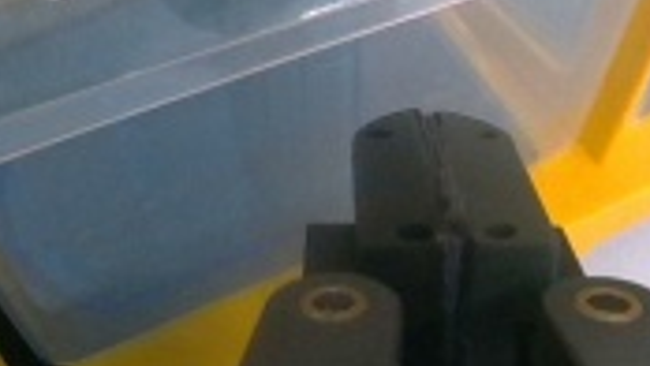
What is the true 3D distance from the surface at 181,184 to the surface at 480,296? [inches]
1.8

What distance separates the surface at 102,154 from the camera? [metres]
0.103

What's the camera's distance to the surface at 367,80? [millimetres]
109

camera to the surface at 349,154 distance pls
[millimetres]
118

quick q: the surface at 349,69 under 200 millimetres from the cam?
Yes

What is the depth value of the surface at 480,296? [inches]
3.5

